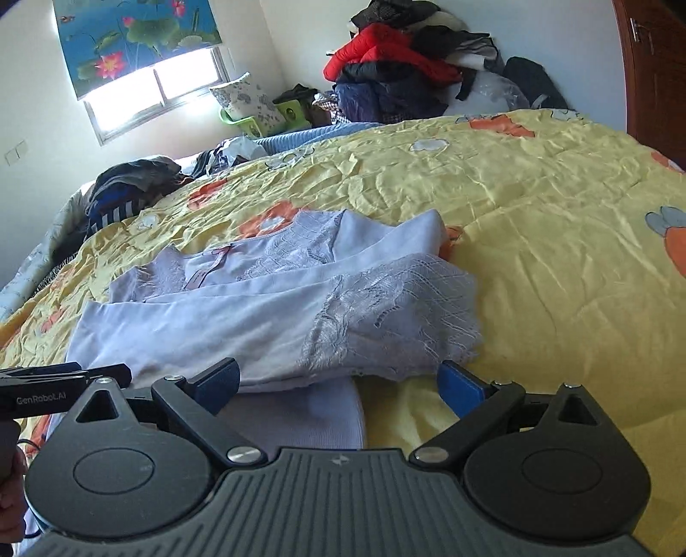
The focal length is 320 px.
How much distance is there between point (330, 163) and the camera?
1.640 feet

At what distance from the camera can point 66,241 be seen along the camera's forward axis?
805 millimetres

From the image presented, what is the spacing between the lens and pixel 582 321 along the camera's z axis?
5.85 inches

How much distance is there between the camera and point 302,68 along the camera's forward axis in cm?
224.3

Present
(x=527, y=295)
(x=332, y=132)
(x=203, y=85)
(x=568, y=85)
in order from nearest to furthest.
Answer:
(x=527, y=295), (x=332, y=132), (x=568, y=85), (x=203, y=85)

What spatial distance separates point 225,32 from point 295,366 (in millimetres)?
2874

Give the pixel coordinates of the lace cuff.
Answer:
(394, 309)

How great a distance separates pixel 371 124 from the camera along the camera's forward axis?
639 millimetres

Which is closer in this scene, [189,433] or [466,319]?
[189,433]

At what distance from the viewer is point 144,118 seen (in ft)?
5.64

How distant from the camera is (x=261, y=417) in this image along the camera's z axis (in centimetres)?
16.3

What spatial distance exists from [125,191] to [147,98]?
67.04 inches

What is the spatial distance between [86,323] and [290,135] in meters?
0.70

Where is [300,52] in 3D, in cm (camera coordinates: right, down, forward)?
(-31.2, -196.5, 213.6)

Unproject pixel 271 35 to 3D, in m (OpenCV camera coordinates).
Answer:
(-0.601, -2.263, 2.164)

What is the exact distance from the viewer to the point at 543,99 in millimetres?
1132

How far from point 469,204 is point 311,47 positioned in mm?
2584

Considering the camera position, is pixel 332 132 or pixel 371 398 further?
pixel 332 132
